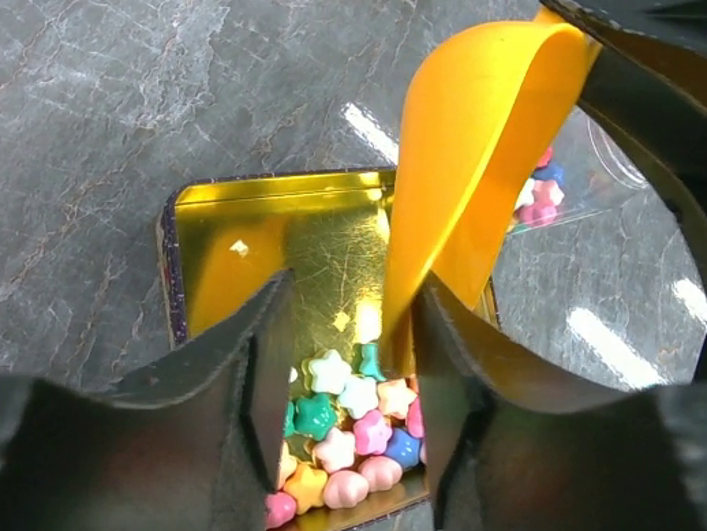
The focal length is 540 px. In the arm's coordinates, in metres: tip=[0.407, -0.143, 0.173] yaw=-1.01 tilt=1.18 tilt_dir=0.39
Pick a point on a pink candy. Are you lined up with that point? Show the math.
Pink candy: at (345, 489)
Spot straight below the gripper: (243, 320)
Error right in the image: about 0.053 m
Error up in the image: about -0.087 m
Image right, in the arm's axes = (cos(yaw), sin(yaw)) = (cos(-1.01), sin(-1.01)) = (0.532, -0.847)
Image up, in the arm's axes = (-sin(yaw), cos(yaw)) = (0.847, 0.532)
Move = error right * image right + error up * image up = 0.053 * (0.532, -0.847) + (-0.087) * (0.847, 0.532) = (-0.045, -0.091) m
New position = tip + move = (0.407, -0.143) + (-0.045, -0.091) = (0.362, -0.234) m
Distance to move = sqrt((-0.045)^2 + (-0.091)^2) = 0.102 m
Lined up (within 0.02 m)? 0.102 >= 0.02, so no
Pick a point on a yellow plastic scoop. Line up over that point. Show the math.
Yellow plastic scoop: at (494, 93)
Spot straight below the gripper: (243, 320)
Error right in the image: about 0.028 m
Error up in the image: about 0.047 m
Image right, in the arm's axes = (cos(yaw), sin(yaw)) = (cos(-1.01), sin(-1.01)) = (0.532, -0.847)
Image up, in the arm's axes = (-sin(yaw), cos(yaw)) = (0.847, 0.532)
Move = error right * image right + error up * image up = 0.028 * (0.532, -0.847) + 0.047 * (0.847, 0.532) = (0.055, 0.001) m
New position = tip + move = (0.407, -0.143) + (0.055, 0.001) = (0.462, -0.142) m
Distance to move = sqrt(0.055^2 + 0.001^2) = 0.055 m
Already lined up (within 0.02 m)? 0.055 >= 0.02, so no
